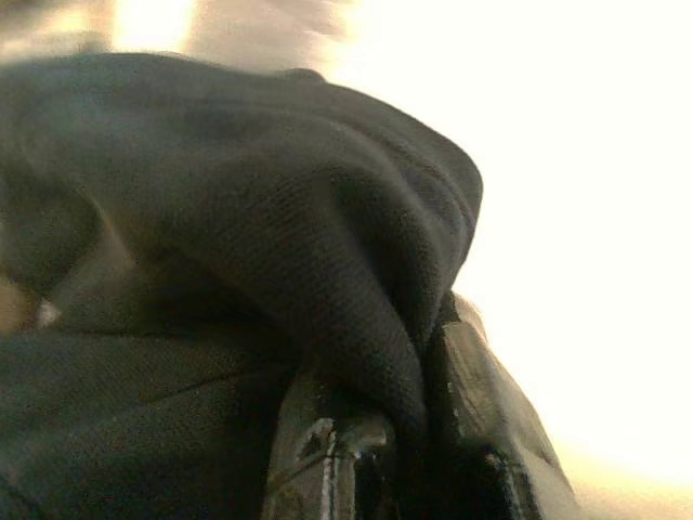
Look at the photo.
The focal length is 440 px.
farther of pixel 156,98 and the dark garment @ 237,248 = Pixel 156,98.
depth at pixel 319,152 = 0.06 metres.
pixel 78,484 depth value = 0.08 metres.
farthest of pixel 184,192 and pixel 298,111 = Pixel 298,111.
depth reading for pixel 525,412 = 0.06 metres.
pixel 140,98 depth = 0.09 metres.
point-to-point distance the dark garment @ 237,248–pixel 298,111 = 0.04 metres.
